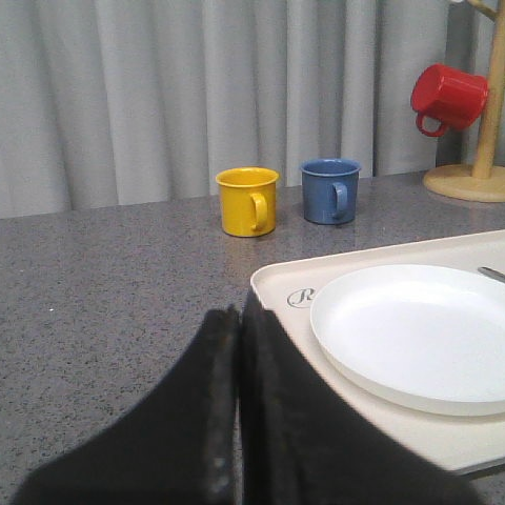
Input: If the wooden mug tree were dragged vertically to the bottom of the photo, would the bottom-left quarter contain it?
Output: No.
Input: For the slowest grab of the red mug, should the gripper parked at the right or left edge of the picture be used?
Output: Left.
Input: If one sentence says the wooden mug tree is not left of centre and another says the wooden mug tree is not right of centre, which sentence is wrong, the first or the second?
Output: The second.
